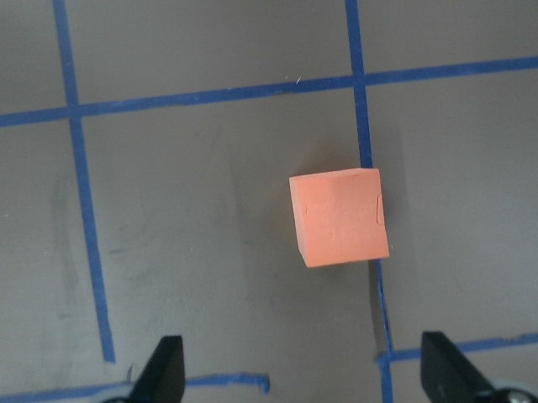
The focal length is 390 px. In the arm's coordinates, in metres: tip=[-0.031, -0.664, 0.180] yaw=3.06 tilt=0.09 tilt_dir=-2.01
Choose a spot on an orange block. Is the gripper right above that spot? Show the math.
Orange block: at (339, 203)
Going straight down, the gripper lands at: (280, 266)
Gap right in the picture ≈ 0.039 m
Gap up in the picture ≈ 0.054 m
Picture right, in the arm's axes = (cos(yaw), sin(yaw)) = (cos(3.06), sin(3.06)) = (-0.997, 0.082)
Picture up, in the arm's axes = (-sin(yaw), cos(yaw)) = (-0.082, -0.997)
Move = gap right · picture right + gap up · picture up = 0.039 · (-0.997, 0.082) + 0.054 · (-0.082, -0.997) = (-0.043, -0.051) m
Goal = tip + move = (-0.031, -0.664) + (-0.043, -0.051) = (-0.074, -0.715) m
Distance to move = √((-0.043)² + (-0.051)²) = 0.067 m
Lined up (within 0.02 m)? 0.067 ≥ 0.02, so no
